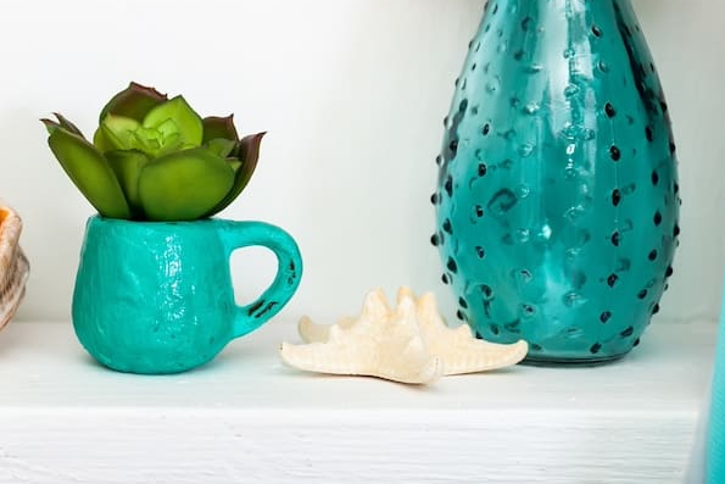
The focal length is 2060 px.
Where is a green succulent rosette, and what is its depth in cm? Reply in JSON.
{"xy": [155, 159], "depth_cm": 83.8}
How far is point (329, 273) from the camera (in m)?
0.97
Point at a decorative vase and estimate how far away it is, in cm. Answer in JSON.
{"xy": [558, 150], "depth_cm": 86.9}
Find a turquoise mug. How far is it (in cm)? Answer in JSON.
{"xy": [173, 289], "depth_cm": 84.3}
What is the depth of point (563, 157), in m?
0.87
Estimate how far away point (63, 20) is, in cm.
96.4
